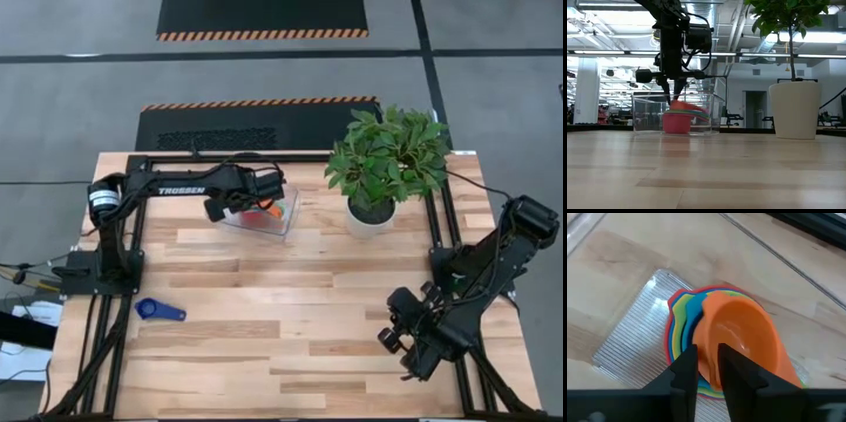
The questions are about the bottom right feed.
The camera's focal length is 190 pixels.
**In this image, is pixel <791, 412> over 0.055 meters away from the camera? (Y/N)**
N.

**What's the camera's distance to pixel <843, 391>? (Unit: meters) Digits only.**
0.037

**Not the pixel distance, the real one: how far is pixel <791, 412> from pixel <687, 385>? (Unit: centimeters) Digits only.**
3.1

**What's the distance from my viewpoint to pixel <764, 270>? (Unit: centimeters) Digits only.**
22.3

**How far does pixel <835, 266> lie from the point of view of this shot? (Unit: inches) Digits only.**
9.7

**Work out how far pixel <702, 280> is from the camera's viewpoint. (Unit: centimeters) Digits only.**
20.5

